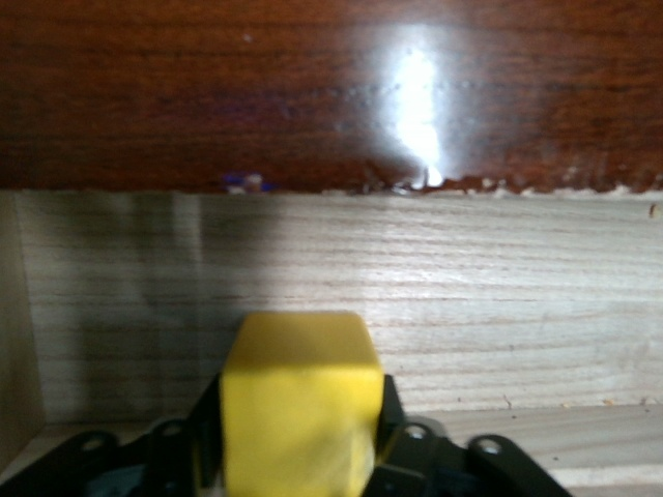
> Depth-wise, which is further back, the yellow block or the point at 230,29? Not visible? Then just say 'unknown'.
yellow block
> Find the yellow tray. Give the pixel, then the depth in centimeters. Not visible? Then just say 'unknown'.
unknown
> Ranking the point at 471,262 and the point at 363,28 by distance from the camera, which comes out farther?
point at 471,262
